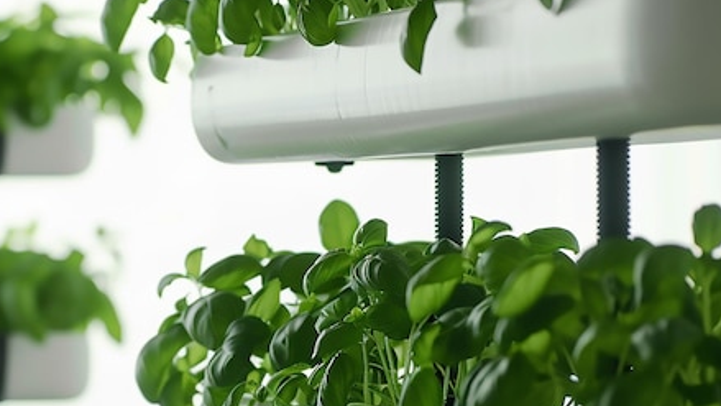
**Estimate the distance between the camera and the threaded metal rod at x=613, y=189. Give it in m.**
Roughly 1.51 m

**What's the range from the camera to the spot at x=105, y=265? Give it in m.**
Roughly 2.70 m

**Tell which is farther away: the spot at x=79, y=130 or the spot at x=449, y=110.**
The spot at x=79, y=130

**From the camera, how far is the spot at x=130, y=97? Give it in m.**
Roughly 2.61 m

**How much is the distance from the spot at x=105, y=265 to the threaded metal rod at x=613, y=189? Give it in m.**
Roughly 1.26 m

